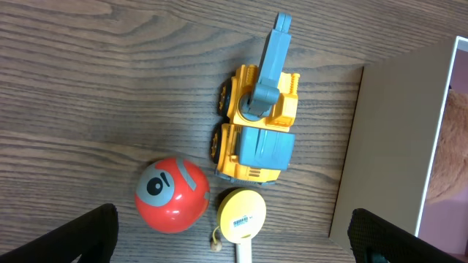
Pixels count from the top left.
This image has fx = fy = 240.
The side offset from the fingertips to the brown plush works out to 167 millimetres to the right.
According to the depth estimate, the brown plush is 183 millimetres from the camera.
